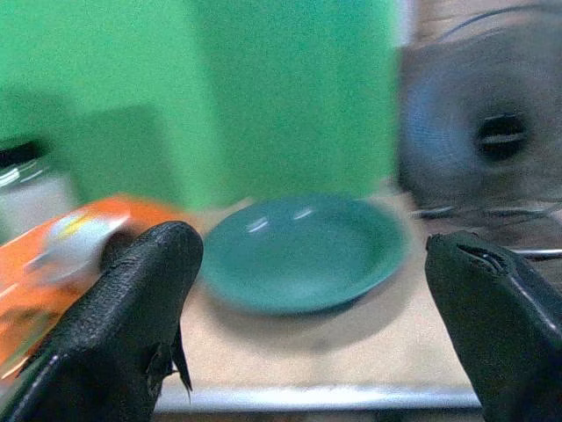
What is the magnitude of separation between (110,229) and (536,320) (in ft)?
1.225

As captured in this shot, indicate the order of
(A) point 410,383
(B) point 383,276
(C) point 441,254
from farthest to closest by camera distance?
(B) point 383,276
(A) point 410,383
(C) point 441,254

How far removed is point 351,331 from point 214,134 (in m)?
0.343

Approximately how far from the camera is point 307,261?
39.8 cm

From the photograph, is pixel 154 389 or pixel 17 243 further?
pixel 17 243

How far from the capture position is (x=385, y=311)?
32.0 centimetres

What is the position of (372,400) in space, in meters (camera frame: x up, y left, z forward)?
(-0.130, -0.061, 0.246)

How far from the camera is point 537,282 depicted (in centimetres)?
6.7

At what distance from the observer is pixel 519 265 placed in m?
0.071

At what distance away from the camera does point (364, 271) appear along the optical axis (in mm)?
357

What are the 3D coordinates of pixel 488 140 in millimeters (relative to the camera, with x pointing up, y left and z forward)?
(141, -409, 715)

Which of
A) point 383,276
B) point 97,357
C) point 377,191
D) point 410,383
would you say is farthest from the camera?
point 377,191

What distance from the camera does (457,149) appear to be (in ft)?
2.445

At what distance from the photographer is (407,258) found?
1.259ft

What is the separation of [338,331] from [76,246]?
10.23 inches

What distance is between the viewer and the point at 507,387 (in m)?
0.068

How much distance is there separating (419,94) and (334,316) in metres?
0.585

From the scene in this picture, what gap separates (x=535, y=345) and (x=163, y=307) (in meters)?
0.070

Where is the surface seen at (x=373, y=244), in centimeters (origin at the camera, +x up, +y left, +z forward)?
(-3.7, -9.8, 39.3)

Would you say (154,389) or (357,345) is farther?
(357,345)

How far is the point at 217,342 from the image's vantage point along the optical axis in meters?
0.318

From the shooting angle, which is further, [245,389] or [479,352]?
[245,389]
